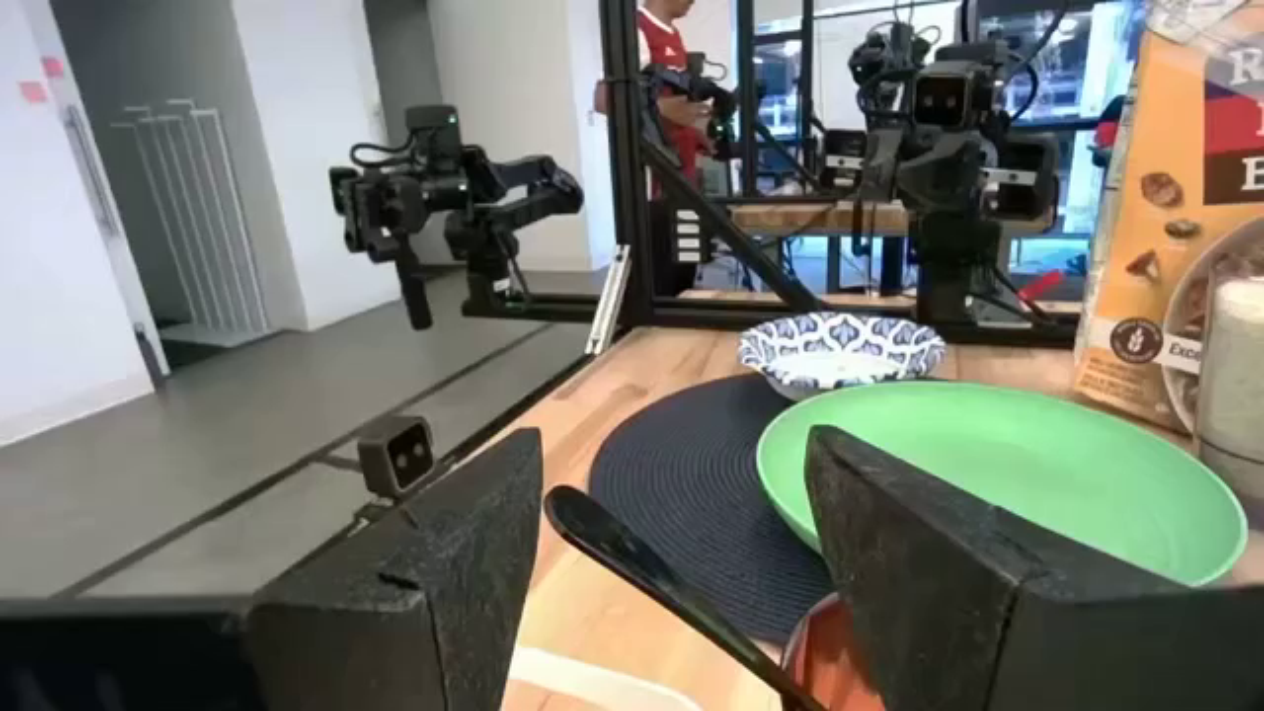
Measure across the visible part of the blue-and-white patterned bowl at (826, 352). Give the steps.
Actual size ~ 17.6 cm
Edges: (750, 366), (935, 332)
Size in the image = sqrt((935 - 750)**2 + (366 - 332)**2) = 188 px
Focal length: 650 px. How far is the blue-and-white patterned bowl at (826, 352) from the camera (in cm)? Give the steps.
Distance = focal length * actual size / size in the image = 650 * 17.6 / 188 = 60.9 cm
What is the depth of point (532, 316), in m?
0.917
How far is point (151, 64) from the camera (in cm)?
325.5
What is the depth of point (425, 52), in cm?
408.9
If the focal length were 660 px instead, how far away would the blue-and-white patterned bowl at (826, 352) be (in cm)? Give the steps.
Distance = focal length * actual size / size in the image = 660 * 17.6 / 188 = 61.8 cm
